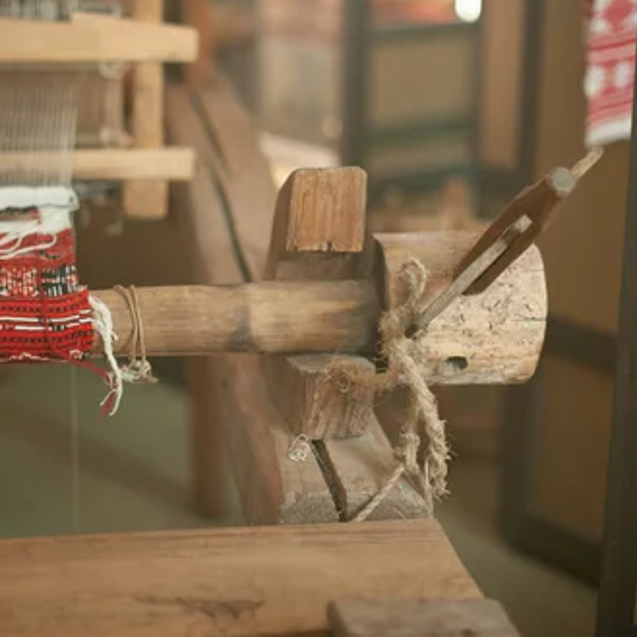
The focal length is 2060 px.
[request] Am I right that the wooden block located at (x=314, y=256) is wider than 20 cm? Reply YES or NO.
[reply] NO
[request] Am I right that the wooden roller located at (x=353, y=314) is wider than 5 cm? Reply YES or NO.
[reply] YES
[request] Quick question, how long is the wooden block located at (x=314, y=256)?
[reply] Roughly 26 cm.
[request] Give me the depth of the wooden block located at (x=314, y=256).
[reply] Somewhere near 205 cm.
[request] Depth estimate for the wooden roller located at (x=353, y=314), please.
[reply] Estimated at 202 cm.
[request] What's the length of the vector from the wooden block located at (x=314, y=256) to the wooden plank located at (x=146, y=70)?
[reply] approx 63 cm
